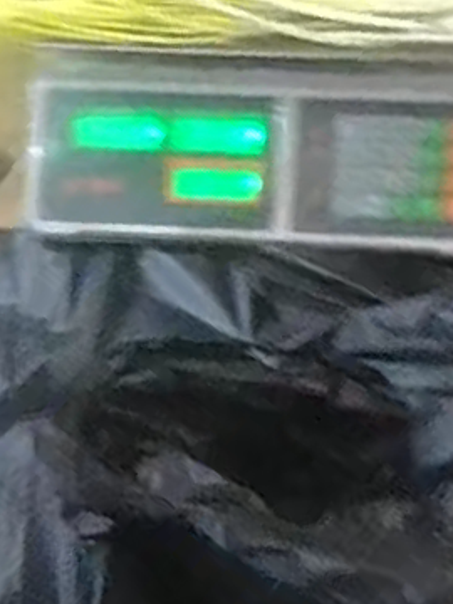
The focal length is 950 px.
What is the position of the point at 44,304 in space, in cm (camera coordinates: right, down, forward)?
(-12.5, 0.2, 65.0)

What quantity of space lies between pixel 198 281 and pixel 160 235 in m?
0.04

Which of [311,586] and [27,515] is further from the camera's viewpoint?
[27,515]

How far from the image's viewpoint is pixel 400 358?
22.06 inches

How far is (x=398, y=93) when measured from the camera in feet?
2.01

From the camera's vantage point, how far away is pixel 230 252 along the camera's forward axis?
64.1 cm

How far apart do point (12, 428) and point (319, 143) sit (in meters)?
0.27

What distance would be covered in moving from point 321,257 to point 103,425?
0.21 meters

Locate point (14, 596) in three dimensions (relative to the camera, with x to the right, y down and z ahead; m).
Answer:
(-0.125, 0.172, 0.563)

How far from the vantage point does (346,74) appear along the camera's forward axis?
61.2 centimetres

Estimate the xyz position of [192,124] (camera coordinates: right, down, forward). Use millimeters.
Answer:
(-23, -119, 634)

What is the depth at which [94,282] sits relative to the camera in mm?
652

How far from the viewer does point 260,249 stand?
63.2cm

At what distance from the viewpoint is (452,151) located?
2.034 ft

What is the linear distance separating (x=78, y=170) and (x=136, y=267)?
0.253 ft

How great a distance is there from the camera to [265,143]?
0.64m

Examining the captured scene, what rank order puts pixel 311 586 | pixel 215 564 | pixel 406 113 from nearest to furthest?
pixel 311 586 < pixel 215 564 < pixel 406 113

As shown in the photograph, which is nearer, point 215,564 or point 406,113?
point 215,564

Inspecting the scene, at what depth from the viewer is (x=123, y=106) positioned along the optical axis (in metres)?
0.62

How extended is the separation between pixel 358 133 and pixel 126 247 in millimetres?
174

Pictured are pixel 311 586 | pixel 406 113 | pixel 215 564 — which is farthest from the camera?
pixel 406 113

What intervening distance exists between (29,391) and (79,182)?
145 mm

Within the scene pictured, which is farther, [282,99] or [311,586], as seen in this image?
[282,99]
